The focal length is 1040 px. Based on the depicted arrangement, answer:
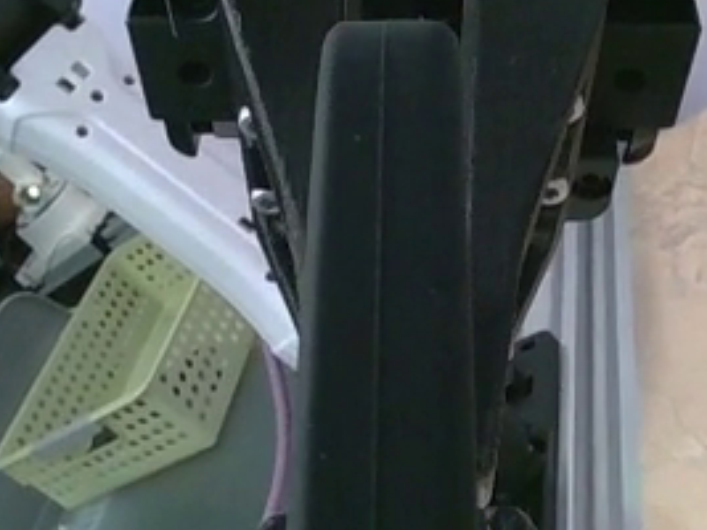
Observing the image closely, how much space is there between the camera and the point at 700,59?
0.73 m

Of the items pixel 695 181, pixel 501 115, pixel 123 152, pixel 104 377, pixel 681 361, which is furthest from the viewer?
pixel 104 377

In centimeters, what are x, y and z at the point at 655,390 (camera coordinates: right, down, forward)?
(16.1, 6.7, 55.1)

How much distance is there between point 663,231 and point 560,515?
20.1 centimetres

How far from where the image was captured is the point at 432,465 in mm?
66

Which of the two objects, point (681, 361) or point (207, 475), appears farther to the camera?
point (207, 475)

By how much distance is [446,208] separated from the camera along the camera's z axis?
76 mm

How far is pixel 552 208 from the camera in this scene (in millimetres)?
161

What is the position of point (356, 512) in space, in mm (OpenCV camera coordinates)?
(0, 15, 65)

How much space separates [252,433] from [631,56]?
654mm

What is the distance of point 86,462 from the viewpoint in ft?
2.85

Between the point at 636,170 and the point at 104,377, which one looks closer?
the point at 636,170

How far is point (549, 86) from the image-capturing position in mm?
150

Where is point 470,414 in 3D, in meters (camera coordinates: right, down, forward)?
(0.008, 0.010, 0.069)

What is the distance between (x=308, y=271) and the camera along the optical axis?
0.07 metres

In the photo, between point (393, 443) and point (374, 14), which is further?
point (374, 14)

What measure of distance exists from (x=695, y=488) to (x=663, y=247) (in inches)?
7.27

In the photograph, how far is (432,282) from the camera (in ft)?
0.24

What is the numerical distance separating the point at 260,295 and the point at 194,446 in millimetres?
363

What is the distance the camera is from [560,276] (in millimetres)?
685

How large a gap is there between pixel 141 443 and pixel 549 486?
0.40m

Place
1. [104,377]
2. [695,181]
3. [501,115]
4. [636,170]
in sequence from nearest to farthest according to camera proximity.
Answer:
[501,115], [695,181], [636,170], [104,377]

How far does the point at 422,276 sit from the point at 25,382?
1.06 meters
